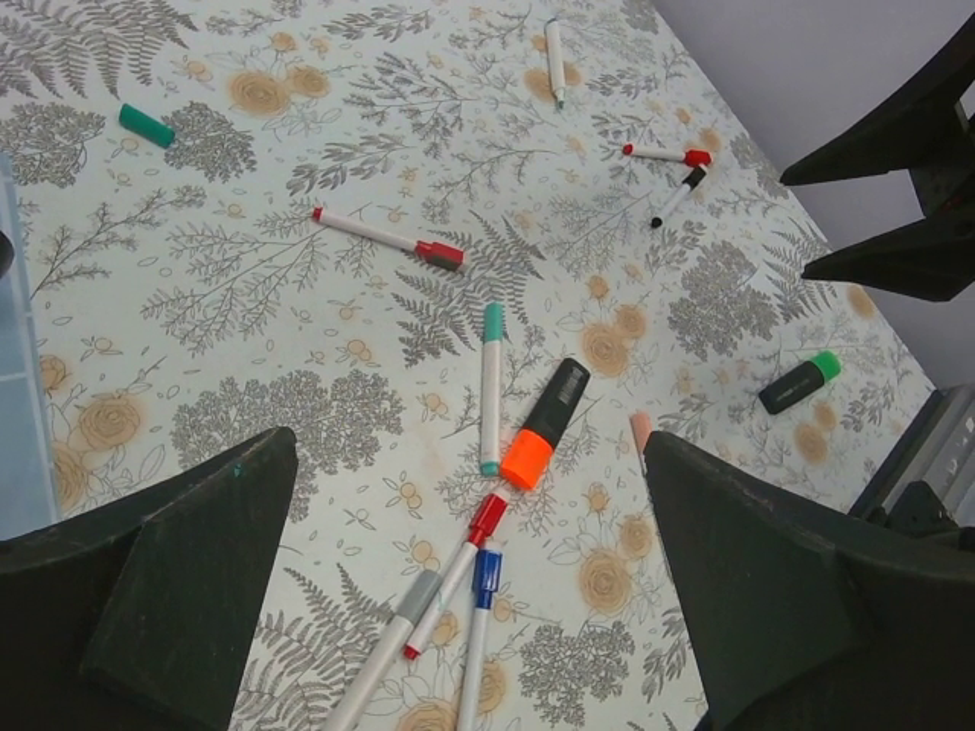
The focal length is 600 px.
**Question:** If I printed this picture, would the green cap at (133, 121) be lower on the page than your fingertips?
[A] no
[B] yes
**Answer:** A

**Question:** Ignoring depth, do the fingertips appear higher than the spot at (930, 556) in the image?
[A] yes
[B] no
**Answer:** A

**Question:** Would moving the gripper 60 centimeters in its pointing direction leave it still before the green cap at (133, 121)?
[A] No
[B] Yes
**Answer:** A

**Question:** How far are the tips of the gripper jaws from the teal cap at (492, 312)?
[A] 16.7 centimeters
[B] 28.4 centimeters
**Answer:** B

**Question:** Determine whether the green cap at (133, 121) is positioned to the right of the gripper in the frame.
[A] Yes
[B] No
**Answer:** B

